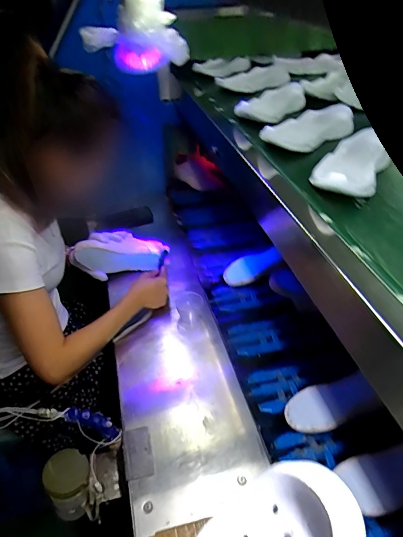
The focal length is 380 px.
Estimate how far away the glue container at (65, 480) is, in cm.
64.4
